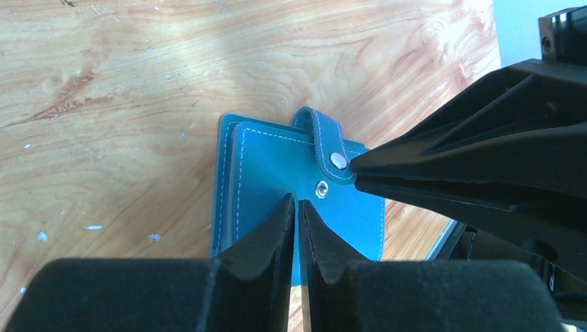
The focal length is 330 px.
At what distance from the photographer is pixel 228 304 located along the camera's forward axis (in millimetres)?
43

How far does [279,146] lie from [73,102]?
78 millimetres

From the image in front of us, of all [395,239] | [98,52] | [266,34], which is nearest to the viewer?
[98,52]

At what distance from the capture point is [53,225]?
103 millimetres

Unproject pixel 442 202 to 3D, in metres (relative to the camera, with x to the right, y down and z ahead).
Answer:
(0.056, 0.014, 0.124)

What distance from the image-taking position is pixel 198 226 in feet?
0.450

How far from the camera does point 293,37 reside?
177 mm

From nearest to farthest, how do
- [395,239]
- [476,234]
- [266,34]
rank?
[266,34], [395,239], [476,234]

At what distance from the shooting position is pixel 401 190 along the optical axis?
136mm

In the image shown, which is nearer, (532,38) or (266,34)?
(266,34)

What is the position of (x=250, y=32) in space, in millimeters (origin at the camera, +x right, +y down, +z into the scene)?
(-20, -64, 157)

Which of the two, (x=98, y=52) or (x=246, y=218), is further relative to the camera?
(x=246, y=218)

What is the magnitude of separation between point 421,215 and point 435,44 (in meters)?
0.159

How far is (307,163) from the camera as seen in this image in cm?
15.7

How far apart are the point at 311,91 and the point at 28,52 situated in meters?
0.125

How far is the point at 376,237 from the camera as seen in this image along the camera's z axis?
0.625ft

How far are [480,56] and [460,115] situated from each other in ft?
1.032

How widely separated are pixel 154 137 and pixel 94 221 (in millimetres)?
36

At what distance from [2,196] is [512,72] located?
182 millimetres

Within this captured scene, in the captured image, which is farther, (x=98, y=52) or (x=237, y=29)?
(x=237, y=29)

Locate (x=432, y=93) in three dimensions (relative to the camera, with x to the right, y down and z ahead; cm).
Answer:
(12.7, -6.6, 29.7)

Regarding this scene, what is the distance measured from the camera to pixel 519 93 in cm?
11.8

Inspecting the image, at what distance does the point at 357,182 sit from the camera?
154 millimetres
